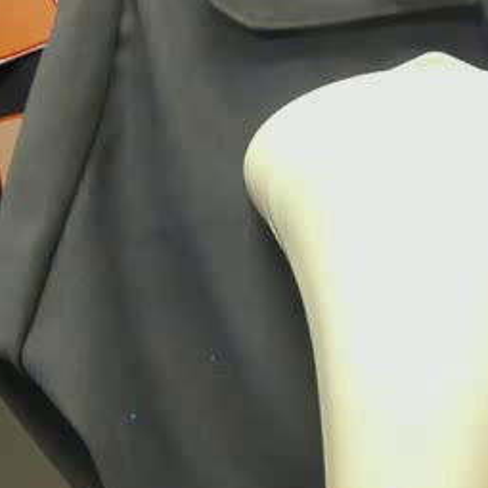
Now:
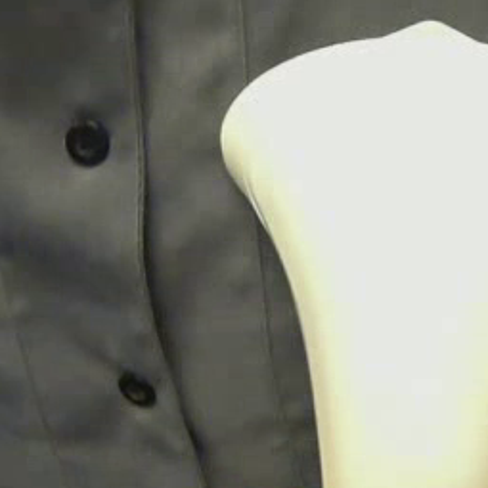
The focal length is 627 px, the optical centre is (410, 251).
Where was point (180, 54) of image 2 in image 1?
out of view
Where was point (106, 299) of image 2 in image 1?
out of view
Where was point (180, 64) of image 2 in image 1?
out of view
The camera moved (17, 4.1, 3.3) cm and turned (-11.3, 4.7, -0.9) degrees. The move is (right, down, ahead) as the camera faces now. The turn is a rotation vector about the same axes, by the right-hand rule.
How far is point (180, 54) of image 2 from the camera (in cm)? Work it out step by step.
In image 1: out of view, so can't triangulate
Depth by eye ~ 17.6 cm
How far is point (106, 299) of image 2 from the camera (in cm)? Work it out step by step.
In image 1: out of view, so can't triangulate
Depth by eye ~ 19.4 cm
